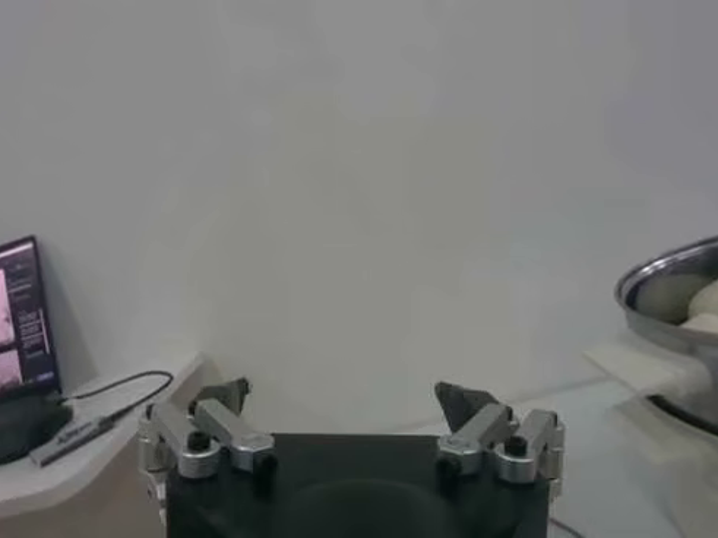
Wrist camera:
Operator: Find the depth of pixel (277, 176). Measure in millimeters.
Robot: Maybe 700mm.
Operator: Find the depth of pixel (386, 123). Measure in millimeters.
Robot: Maybe 678mm.
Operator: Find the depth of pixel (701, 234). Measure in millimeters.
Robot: Maybe 667mm.
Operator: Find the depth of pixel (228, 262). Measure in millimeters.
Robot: Maybe 725mm.
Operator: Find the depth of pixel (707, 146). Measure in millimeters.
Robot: Maybe 645mm.
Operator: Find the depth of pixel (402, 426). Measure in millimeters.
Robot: Maybe 741mm.
